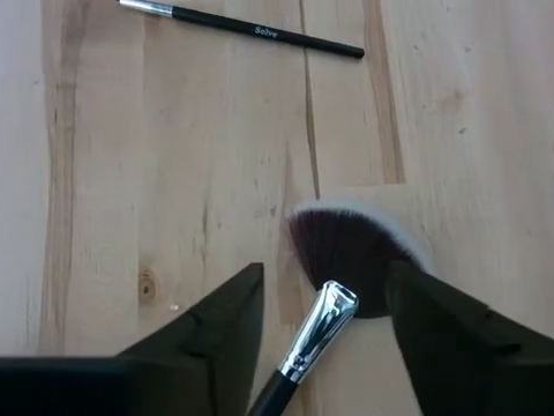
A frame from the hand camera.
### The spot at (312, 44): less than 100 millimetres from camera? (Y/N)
N

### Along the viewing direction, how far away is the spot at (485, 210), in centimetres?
17.6 centimetres

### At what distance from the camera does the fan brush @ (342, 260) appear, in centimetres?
17.2 centimetres

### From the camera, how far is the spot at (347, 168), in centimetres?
18.3 centimetres

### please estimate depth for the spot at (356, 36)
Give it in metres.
0.202 metres

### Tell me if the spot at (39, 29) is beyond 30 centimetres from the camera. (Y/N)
N

